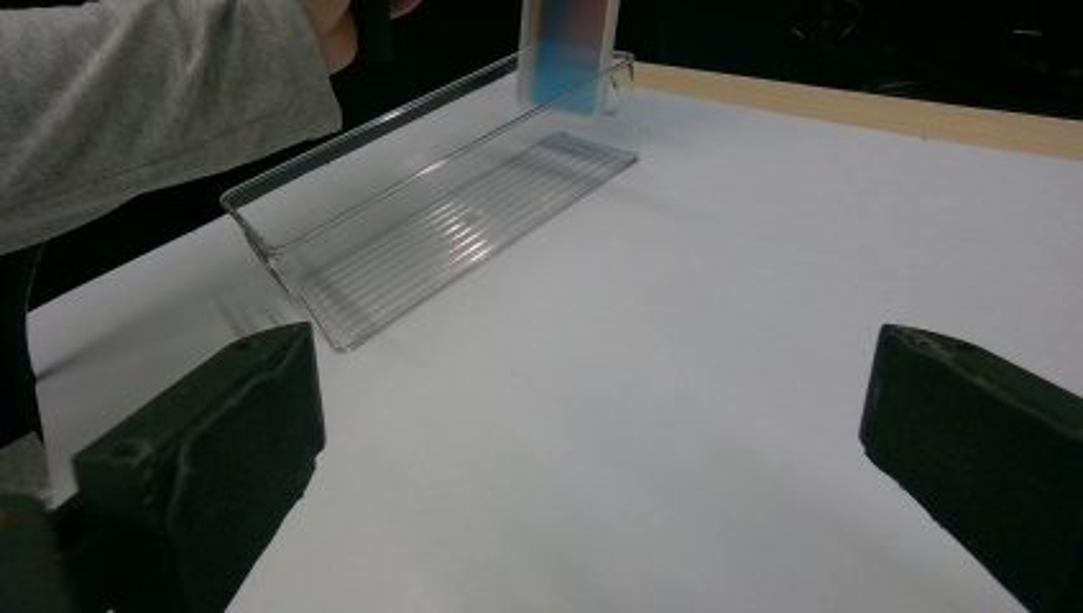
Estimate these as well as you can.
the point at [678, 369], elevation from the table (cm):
0
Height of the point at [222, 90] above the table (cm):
12
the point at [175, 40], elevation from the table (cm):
15
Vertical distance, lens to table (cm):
20
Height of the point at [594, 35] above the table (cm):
8
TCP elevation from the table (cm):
12
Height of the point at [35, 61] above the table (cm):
16
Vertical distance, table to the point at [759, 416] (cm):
0
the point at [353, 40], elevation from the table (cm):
11
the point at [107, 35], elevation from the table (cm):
16
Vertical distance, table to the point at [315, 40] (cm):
13
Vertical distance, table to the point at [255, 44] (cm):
13
